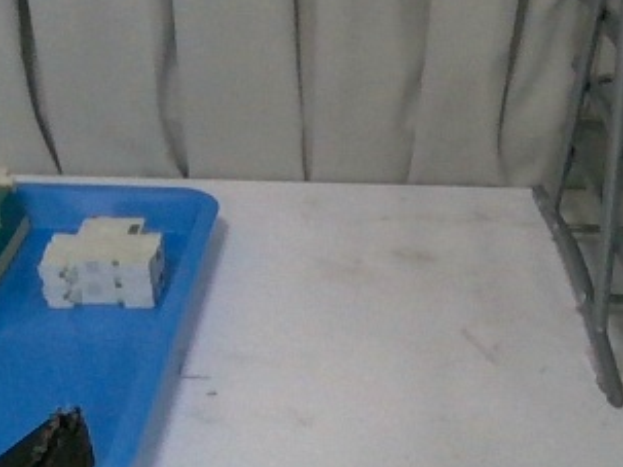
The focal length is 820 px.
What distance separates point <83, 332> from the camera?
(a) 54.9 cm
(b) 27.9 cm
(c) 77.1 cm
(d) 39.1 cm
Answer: (a)
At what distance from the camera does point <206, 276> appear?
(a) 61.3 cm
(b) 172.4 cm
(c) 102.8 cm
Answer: (a)
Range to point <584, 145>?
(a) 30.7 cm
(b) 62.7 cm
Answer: (b)
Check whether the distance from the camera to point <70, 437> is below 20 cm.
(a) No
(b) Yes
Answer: (b)
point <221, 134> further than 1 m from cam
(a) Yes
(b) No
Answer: (b)
